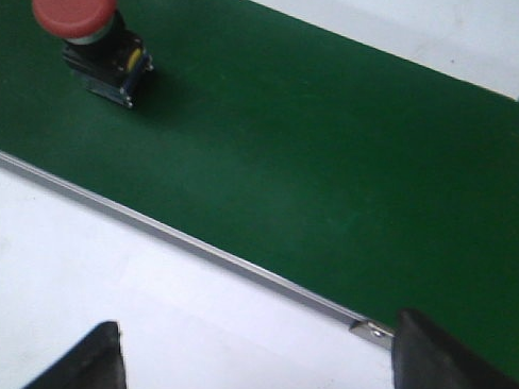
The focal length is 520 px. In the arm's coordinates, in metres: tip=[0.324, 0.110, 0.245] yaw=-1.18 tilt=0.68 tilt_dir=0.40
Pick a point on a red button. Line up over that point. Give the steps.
Red button: at (72, 1)
Where the gripper would land: (269, 378)
Error right in the picture ≈ -0.086 m
Error up in the picture ≈ 0.164 m
Picture right, in the arm's axes = (cos(yaw), sin(yaw)) = (cos(-1.18), sin(-1.18)) = (0.381, -0.925)
Picture up, in the arm's axes = (-sin(yaw), cos(yaw)) = (0.925, 0.381)
Move = error right * picture right + error up * picture up = -0.086 * (0.381, -0.925) + 0.164 * (0.925, 0.381) = (0.119, 0.142) m
Goal = tip + move = (0.324, 0.110) + (0.119, 0.142) = (0.443, 0.252) m
Length of the move = sqrt(0.119^2 + 0.142^2) = 0.185 m
Lined up to begin with (within 0.02 m)? 0.185 >= 0.02, so no
